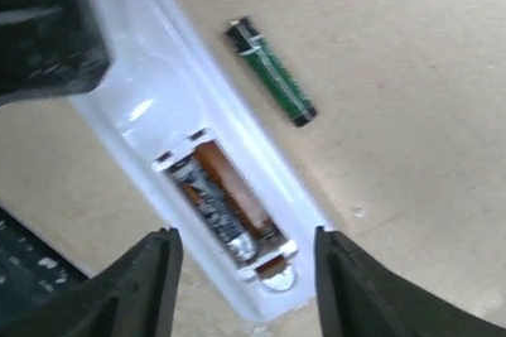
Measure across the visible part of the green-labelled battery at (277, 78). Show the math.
Actual size ≈ 4.4 cm
Opposite edges: (233, 22), (310, 120)
Apparent size = √((310 - 233)² + (120 - 22)²) = 125 px
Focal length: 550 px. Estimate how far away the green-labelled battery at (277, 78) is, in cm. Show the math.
Depth = focal length × actual size / apparent size = 550 × 4.4 / 125 = 19.4 cm
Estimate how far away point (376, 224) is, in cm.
21.3
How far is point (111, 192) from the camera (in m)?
0.210
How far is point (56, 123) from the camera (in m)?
0.203
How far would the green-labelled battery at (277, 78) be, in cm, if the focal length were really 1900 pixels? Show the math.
Depth = focal length × actual size / apparent size = 1900 × 4.4 / 125 = 66.9 cm
